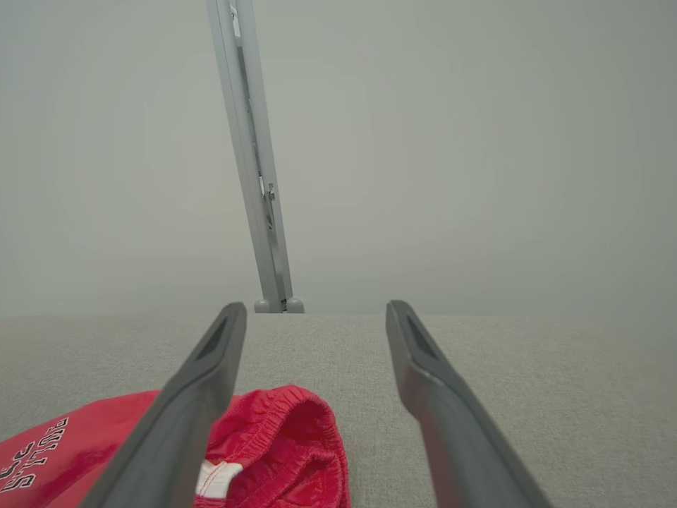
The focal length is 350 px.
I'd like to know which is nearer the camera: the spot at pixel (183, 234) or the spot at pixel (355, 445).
the spot at pixel (355, 445)
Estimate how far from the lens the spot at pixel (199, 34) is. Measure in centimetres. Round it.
61 cm
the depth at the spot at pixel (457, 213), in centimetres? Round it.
67 cm
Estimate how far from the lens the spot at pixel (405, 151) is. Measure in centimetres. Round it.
65 cm
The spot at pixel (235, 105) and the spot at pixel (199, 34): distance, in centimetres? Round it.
13 cm
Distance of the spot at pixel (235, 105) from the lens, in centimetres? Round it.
65 cm
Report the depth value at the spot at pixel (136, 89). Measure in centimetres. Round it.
66 cm
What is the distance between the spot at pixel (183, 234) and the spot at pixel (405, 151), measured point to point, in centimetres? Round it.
49 cm
